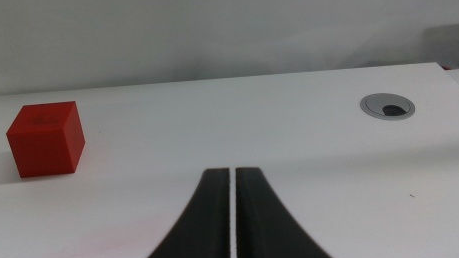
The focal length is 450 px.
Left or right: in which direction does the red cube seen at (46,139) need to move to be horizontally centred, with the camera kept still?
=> Right
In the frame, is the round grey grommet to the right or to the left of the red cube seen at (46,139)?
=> Right
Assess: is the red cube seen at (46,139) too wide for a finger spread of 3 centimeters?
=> Yes
